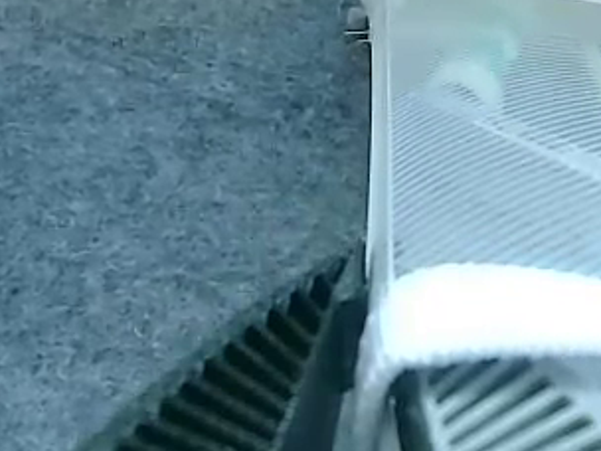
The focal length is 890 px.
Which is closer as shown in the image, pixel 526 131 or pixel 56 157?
pixel 526 131

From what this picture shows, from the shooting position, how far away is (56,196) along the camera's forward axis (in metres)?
0.271

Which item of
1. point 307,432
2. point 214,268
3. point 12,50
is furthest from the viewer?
point 12,50

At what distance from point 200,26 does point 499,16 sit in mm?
96

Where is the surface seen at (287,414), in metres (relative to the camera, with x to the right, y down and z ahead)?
(-0.001, 0.021, 0.104)

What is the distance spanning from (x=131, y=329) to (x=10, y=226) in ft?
0.155

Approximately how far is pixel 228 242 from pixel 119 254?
0.031 metres

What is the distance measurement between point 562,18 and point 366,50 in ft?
0.210

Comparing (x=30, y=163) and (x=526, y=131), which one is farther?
(x=30, y=163)

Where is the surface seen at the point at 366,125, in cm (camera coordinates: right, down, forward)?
(2.0, -3.1, 27.4)

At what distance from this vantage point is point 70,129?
278 mm

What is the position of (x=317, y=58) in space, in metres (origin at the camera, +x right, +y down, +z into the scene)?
(0.005, -0.053, 0.282)

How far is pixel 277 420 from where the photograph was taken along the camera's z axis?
103mm

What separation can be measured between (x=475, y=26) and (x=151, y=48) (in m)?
0.102

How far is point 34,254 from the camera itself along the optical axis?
0.875 feet

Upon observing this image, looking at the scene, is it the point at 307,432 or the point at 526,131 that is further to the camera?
the point at 526,131

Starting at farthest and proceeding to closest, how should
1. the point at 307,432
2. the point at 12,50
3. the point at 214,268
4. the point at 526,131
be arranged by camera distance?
the point at 12,50
the point at 214,268
the point at 526,131
the point at 307,432

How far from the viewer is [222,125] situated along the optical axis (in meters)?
0.276

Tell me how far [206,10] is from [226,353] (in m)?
0.194

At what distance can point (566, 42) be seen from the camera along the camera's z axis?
267mm

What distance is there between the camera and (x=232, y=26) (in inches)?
11.27

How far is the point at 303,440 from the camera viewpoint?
107mm

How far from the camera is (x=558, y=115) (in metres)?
0.245
